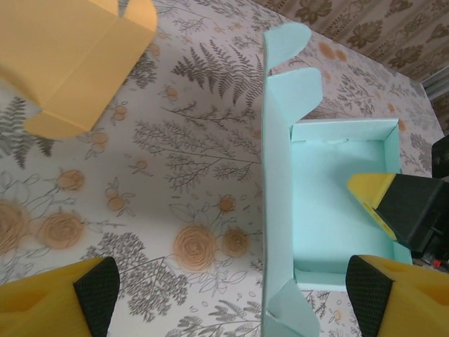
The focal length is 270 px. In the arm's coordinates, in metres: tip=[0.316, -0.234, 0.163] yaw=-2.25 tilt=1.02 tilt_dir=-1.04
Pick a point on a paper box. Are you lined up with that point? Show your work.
Paper box: at (69, 53)
Going straight down, the gripper lands at: (137, 291)
Gap right in the image ≈ -0.092 m
Gap up in the image ≈ 0.198 m
Image right, in the arm's axes = (cos(yaw), sin(yaw)) = (cos(-2.25), sin(-2.25)) = (-0.628, -0.778)
Image up, in the arm's axes = (-sin(yaw), cos(yaw)) = (0.778, -0.628)
Move = gap right × image right + gap up × image up = -0.092 × (-0.628, -0.778) + 0.198 × (0.778, -0.628) = (0.212, -0.053) m
Goal = tip + move = (0.316, -0.234) + (0.212, -0.053) = (0.528, -0.287) m
Distance to move = √(0.212² + (-0.053)²) = 0.219 m
Lined up (within 0.02 m)? 0.219 ≥ 0.02, so no
